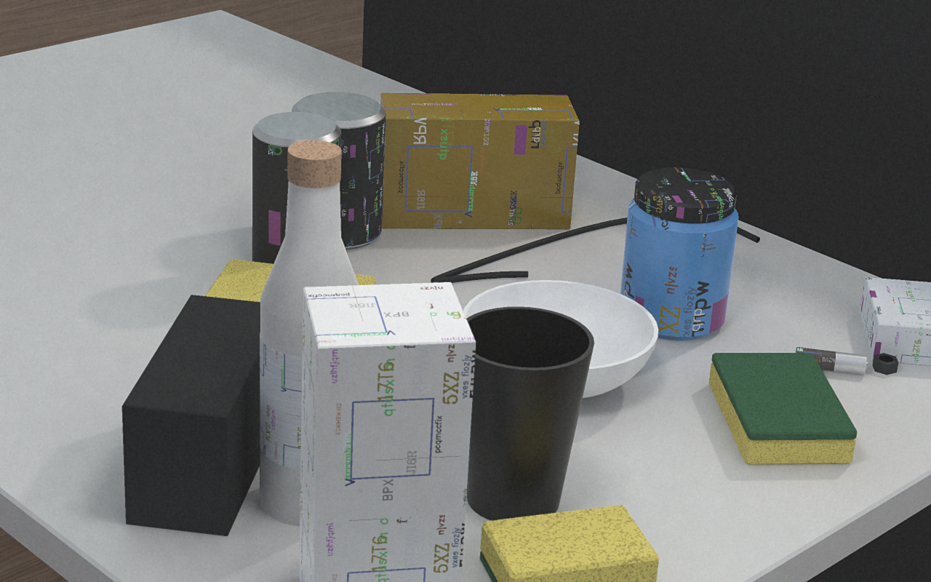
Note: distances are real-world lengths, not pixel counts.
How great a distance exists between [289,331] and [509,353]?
6.14 inches

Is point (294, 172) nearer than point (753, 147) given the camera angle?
Yes

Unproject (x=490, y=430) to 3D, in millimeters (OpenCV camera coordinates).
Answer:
(15, 82, 1081)

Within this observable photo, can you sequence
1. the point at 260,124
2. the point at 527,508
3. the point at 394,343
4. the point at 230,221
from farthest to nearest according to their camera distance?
the point at 230,221 → the point at 260,124 → the point at 527,508 → the point at 394,343

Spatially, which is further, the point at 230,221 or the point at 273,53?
the point at 273,53

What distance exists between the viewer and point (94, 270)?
1.40 m

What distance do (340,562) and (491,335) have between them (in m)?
0.21

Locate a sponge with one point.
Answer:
[781, 409]

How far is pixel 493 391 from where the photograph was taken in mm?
1066

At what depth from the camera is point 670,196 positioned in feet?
4.30

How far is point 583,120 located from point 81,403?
2.882ft

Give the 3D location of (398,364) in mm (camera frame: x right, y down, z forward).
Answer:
(-34, 37, 923)

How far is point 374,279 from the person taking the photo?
1350 mm

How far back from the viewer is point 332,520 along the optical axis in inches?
37.66

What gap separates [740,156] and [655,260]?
21.01 inches

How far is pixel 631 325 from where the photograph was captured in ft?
4.27

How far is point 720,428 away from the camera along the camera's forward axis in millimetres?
1233

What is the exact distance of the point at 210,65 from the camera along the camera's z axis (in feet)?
6.05
